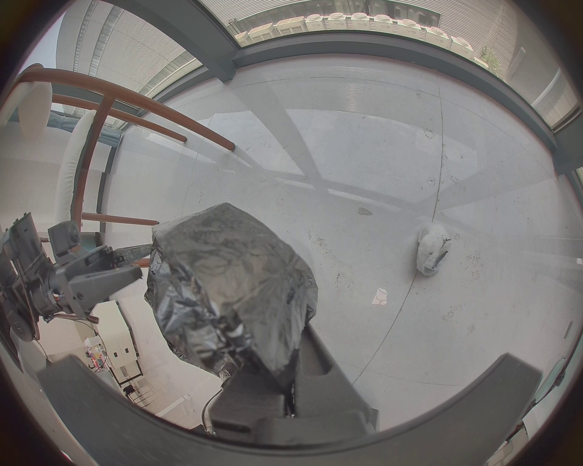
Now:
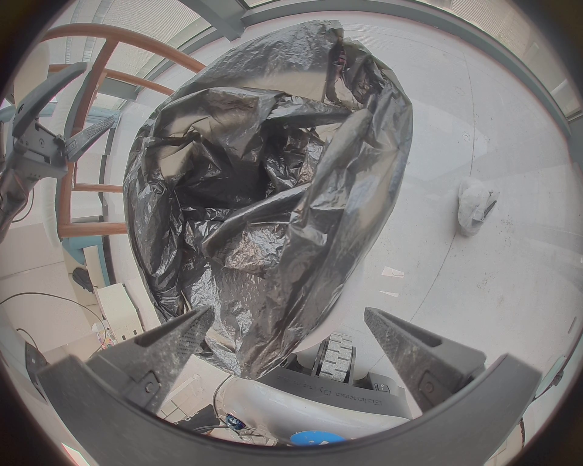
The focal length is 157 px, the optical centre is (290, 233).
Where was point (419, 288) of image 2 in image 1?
[383, 323]
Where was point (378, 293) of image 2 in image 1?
[345, 326]
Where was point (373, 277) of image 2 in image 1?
[340, 312]
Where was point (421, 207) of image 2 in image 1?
[381, 253]
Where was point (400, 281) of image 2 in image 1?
[364, 316]
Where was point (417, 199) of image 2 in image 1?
[377, 246]
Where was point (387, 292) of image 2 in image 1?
[353, 326]
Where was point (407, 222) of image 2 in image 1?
[368, 266]
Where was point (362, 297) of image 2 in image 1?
[331, 329]
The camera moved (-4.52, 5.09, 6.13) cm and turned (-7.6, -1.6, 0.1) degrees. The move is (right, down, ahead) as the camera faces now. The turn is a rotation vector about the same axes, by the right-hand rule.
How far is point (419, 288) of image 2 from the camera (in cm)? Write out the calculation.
In image 1: (383, 323)
Lens distortion: too large to triangulate
Depth ≈ 26.5 cm
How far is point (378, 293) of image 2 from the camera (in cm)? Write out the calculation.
In image 1: (345, 326)
Lens distortion: too large to triangulate
Depth ≈ 30.2 cm
